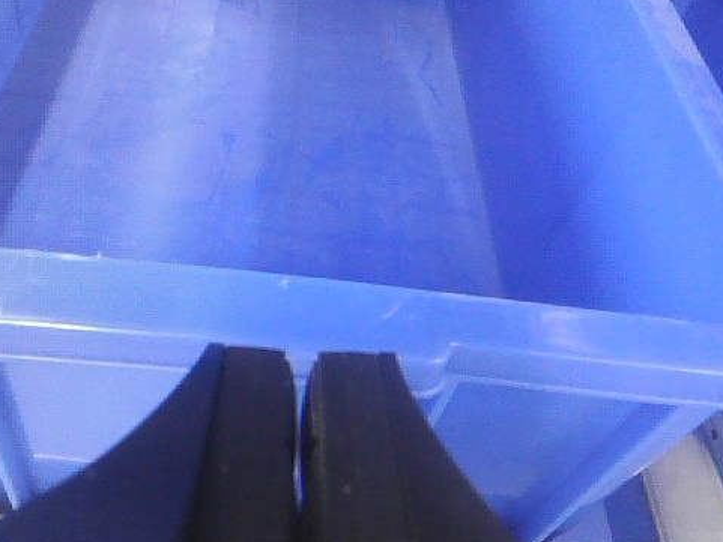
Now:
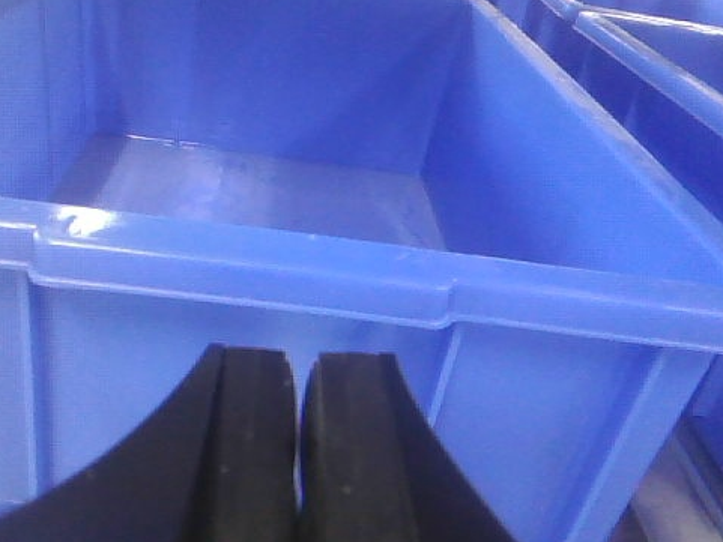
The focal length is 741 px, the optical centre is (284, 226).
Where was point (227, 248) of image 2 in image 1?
[177, 310]
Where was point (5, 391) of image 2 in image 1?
out of view
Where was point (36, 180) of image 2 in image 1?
[2, 40]
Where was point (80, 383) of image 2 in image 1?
[33, 400]
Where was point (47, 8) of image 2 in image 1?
out of view
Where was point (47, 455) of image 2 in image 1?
[12, 446]
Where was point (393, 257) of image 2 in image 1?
[379, 310]
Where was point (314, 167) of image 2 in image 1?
out of view
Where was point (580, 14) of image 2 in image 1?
out of view
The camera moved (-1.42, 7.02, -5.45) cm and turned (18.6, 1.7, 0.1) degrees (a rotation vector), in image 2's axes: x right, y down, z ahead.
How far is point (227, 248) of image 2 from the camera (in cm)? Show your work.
Same point in image 1: (177, 310)
Lens distortion: small
With the camera's turn undone = (177, 310) rotated by (-18.6, -1.7, -0.1) degrees = (143, 574)
Shift in y = 574 − 248 = 326 px
Pixels from centre = 574 − 226 = 348 px
Depth = (focal length × move down − pixels from centre × move ahead) / shift = (741 × 7.02 − 348 × (-5.45)) / 326 = (5201.82 − (-1896.6)) / 326 = 7098.42 / 326 = 21.8 cm
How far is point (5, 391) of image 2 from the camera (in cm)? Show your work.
Same point in image 1: out of view, so can't triangulate
Depth by eye ≈ 25.6 cm
